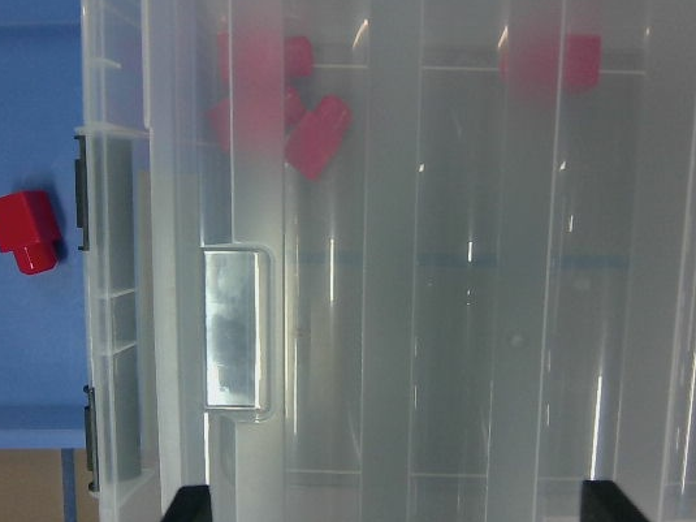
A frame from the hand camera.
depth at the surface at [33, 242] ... 417 mm
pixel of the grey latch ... [82, 195]
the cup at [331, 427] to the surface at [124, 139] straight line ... Not in frame
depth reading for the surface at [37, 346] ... 454 mm
